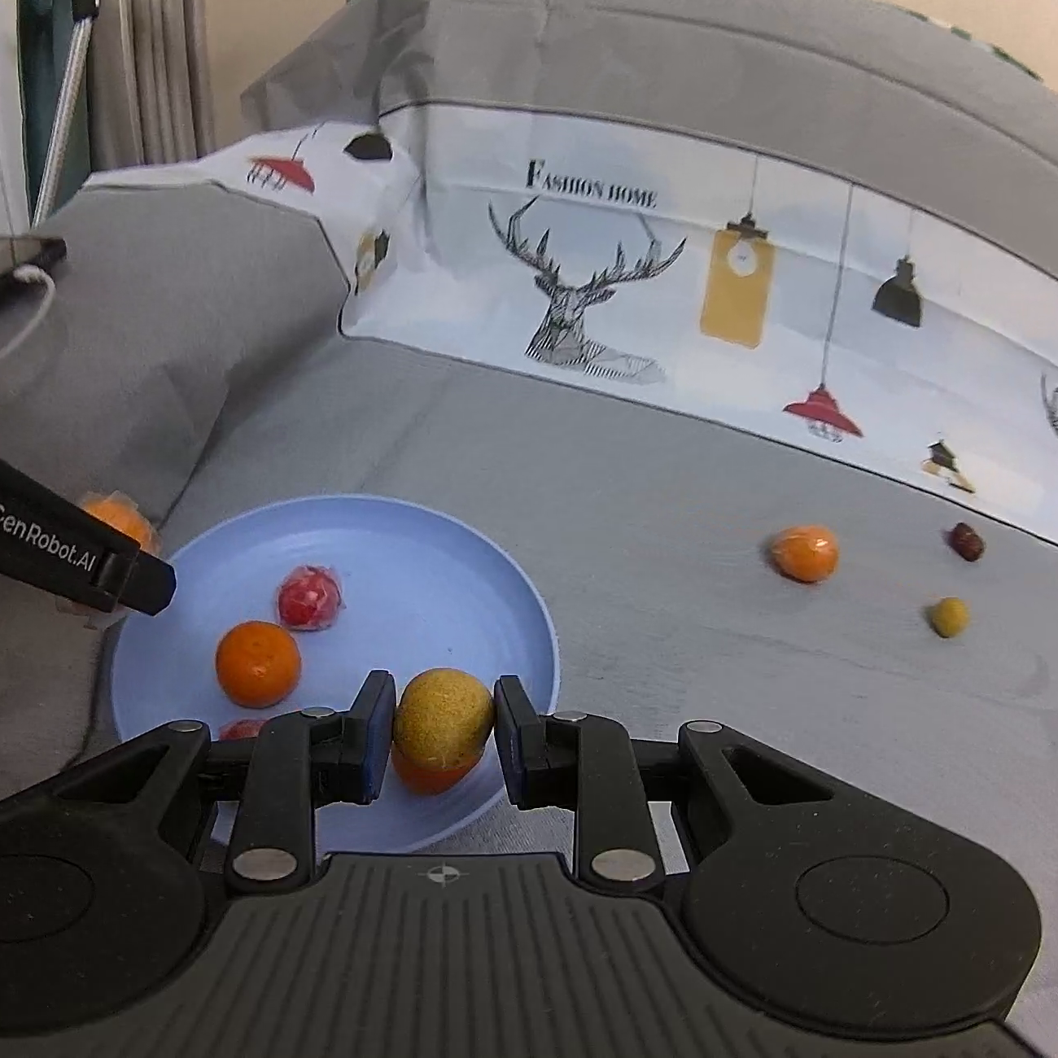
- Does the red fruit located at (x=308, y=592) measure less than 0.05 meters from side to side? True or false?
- True.
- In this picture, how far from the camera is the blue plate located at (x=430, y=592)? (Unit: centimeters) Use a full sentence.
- From the viewpoint of this photo, the blue plate located at (x=430, y=592) is 30.2 centimeters away.
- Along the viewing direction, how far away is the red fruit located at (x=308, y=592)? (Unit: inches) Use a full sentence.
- The range from the camera to the red fruit located at (x=308, y=592) is 10.8 inches.
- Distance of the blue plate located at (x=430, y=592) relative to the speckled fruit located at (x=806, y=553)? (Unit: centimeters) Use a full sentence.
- The Euclidean distance from the speckled fruit located at (x=806, y=553) to the blue plate located at (x=430, y=592) measures 22.1 centimeters.
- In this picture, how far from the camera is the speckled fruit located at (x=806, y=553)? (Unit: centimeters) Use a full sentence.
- The speckled fruit located at (x=806, y=553) is at a depth of 31.5 centimeters.
